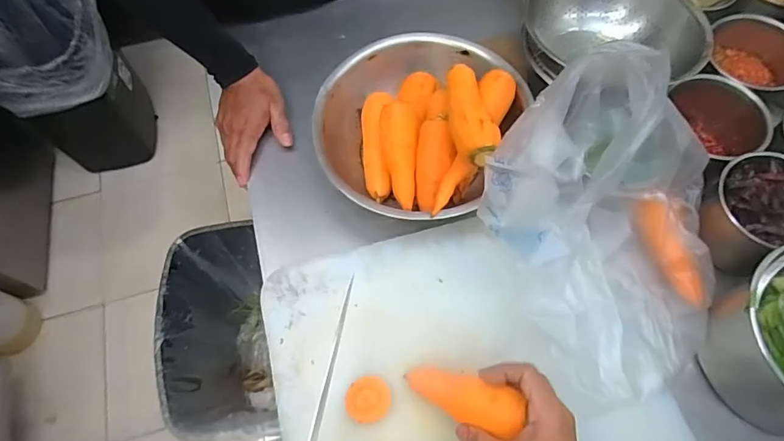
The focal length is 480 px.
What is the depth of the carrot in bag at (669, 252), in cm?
52.6
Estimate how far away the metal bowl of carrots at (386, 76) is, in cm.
58.8
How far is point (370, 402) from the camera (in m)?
0.49
